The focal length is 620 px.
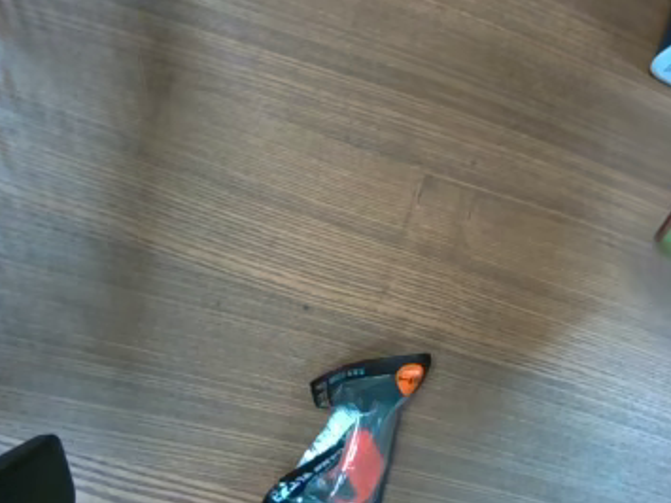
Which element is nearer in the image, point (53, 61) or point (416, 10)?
point (53, 61)

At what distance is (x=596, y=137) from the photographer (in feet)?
1.36

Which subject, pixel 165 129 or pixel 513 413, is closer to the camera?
pixel 165 129

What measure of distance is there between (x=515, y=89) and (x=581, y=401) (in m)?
0.22

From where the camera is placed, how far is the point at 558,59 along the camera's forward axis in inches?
16.20

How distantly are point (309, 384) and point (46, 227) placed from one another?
175 millimetres

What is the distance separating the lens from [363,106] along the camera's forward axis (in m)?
0.39

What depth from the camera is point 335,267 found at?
38.2 cm

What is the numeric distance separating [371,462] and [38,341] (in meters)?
0.20

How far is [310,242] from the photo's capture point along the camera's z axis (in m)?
0.38

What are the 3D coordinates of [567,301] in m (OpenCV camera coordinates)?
(0.159, 0.034, 0.407)

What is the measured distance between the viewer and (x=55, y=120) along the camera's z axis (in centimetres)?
35.8

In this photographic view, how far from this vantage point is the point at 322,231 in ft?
1.25

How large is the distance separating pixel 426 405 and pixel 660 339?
0.18 meters

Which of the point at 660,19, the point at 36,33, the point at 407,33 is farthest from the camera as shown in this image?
the point at 660,19

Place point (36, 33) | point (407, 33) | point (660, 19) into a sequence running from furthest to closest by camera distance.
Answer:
point (660, 19), point (407, 33), point (36, 33)

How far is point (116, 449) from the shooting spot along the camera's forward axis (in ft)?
1.18

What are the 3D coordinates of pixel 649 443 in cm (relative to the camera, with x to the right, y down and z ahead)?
(22.1, 13.6, 41.5)

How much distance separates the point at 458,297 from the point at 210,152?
0.588 feet

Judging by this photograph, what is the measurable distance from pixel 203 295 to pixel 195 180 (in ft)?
0.22

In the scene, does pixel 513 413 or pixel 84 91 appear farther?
pixel 513 413

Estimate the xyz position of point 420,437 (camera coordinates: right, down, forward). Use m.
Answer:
(0.055, 0.119, 0.388)

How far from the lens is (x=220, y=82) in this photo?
37.4cm
